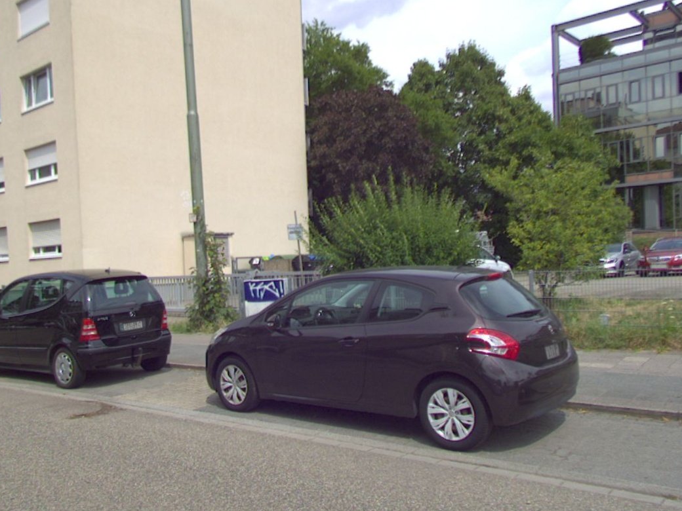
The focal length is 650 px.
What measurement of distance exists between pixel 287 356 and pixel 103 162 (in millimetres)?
18814

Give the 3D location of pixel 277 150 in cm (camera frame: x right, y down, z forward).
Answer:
(-301, -473, 3025)

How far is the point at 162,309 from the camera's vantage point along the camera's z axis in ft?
30.3

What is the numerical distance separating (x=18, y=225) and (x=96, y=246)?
4754 mm

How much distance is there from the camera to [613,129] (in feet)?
153

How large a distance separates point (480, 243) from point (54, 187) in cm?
1596

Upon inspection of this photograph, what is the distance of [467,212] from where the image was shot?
48.5 feet

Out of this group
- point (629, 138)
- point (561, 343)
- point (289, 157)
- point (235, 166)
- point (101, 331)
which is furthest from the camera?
point (629, 138)

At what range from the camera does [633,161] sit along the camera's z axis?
46077 mm

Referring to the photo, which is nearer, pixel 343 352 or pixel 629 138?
pixel 343 352

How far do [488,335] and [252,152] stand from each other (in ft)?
81.4

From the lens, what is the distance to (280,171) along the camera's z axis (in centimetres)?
3041

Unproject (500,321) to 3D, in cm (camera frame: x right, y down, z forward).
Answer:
(125, 51, 532)

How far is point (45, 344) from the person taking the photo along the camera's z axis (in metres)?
8.67

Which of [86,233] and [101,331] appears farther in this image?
[86,233]

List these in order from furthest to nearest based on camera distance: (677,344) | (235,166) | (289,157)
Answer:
(289,157) → (235,166) → (677,344)

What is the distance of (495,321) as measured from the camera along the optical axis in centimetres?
533

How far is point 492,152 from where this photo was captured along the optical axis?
41.7 m

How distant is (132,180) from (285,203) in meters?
8.50

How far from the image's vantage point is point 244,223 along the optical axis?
28.4 meters

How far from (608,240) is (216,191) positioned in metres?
17.8

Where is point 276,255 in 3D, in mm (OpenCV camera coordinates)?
(-2630, 22, 26266)

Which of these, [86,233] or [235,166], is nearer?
[86,233]
